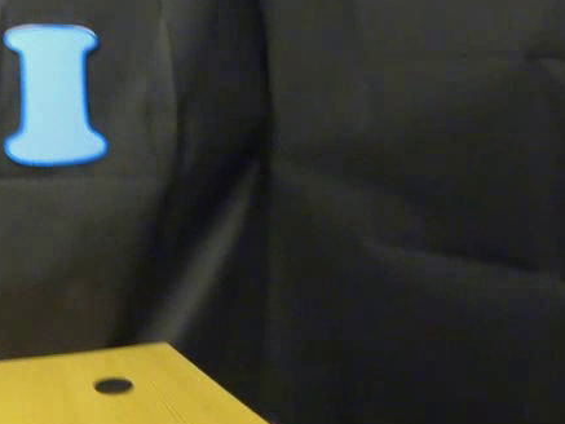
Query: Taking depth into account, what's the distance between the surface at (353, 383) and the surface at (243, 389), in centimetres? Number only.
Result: 31.4
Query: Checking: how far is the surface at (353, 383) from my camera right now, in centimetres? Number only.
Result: 75.9
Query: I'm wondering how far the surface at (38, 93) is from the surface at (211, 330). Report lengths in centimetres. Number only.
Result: 65.2
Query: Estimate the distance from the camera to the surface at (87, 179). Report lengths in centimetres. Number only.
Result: 67.0
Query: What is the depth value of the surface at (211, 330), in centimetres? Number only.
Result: 86.4
